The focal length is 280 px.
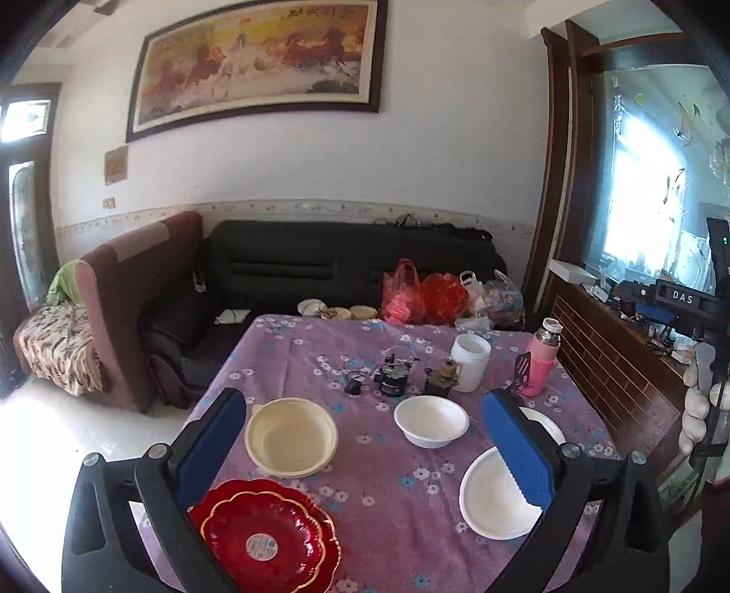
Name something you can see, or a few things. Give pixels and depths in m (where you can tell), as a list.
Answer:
- horse painting (256,64)
- purple flowered tablecloth (379,488): 0.371 m
- black sofa (356,265): 1.546 m
- red scalloped plates (267,538): 0.267 m
- small white bowl (431,420): 0.482 m
- white plate (497,497): 0.333 m

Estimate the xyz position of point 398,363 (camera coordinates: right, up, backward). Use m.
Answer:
(0.070, -0.117, -0.577)

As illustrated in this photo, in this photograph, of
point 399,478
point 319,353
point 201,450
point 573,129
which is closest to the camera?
point 201,450

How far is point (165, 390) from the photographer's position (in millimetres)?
1230

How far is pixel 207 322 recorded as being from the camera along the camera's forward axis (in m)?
1.331

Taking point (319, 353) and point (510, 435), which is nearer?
point (510, 435)

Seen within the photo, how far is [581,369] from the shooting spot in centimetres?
102.9

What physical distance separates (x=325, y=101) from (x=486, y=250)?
4.452ft

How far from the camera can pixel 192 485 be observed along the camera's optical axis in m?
0.059

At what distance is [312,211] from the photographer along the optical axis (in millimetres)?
1693

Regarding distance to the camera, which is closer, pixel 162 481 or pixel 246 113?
pixel 162 481

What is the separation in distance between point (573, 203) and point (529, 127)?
28.60 inches

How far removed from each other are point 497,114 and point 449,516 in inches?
82.07

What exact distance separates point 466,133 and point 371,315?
4.356ft

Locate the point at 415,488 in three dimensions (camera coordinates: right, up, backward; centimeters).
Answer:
(8.1, -28.6, -37.3)

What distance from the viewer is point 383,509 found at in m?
0.338

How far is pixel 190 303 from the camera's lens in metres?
1.290

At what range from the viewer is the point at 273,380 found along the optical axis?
22.44 inches
